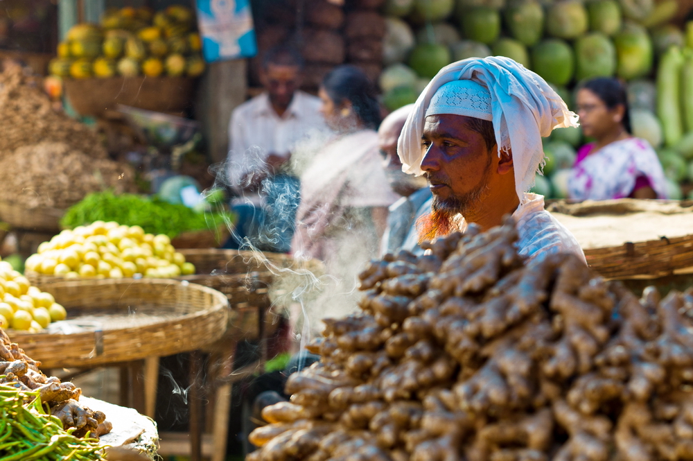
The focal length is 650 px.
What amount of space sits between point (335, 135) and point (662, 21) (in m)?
3.80

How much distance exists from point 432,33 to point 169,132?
7.94ft

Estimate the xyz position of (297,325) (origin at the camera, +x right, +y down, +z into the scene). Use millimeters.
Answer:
(-298, 579, 3982)

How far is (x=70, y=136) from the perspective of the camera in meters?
5.45

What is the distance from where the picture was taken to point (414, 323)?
0.96 metres

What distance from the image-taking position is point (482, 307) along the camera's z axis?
0.92 meters

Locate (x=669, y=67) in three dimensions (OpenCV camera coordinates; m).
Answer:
(2.79, -1.41, 5.63)

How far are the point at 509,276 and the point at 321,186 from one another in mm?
2832

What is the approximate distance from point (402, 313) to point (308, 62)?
4.62 m

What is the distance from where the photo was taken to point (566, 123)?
222cm

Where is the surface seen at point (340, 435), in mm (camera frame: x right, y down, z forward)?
(-9, 308, 982)

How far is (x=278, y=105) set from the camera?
5.25 m

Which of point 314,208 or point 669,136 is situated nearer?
point 314,208

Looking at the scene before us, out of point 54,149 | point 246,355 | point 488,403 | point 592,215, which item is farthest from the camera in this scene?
point 54,149

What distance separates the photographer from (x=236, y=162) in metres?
5.47

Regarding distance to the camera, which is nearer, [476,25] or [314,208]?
[314,208]

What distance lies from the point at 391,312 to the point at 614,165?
136 inches

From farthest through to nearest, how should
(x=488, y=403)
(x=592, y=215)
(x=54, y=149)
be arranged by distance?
(x=54, y=149)
(x=592, y=215)
(x=488, y=403)

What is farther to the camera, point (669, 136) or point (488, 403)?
point (669, 136)

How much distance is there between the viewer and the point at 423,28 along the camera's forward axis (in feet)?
18.9

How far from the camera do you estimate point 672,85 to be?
18.5 feet

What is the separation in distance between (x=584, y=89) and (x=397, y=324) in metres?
3.64

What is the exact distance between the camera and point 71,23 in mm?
6039
